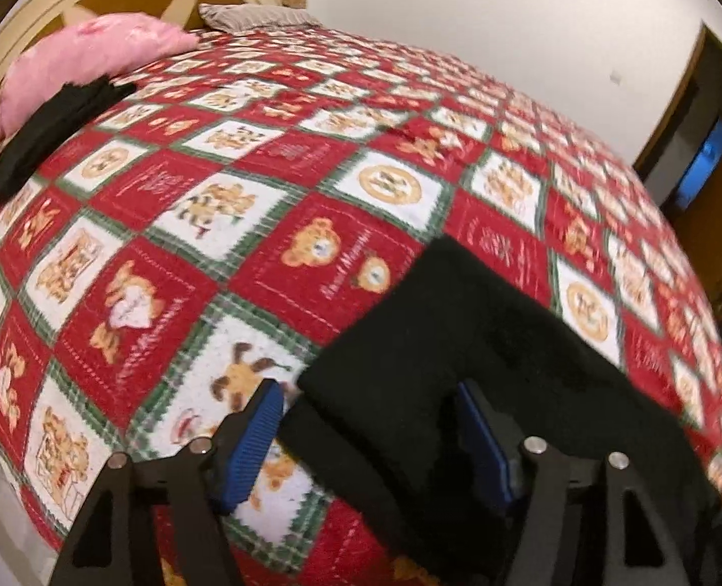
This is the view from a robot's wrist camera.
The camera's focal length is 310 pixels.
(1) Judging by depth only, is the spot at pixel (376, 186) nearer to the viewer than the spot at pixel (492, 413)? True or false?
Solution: false
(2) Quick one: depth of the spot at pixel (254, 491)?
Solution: 10.0cm
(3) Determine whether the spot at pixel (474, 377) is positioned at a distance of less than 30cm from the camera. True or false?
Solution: true
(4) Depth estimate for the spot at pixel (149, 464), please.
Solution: 6.2cm
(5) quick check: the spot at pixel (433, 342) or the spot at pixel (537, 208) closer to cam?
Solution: the spot at pixel (433, 342)
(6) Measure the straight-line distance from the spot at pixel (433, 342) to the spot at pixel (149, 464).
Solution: 11.5cm
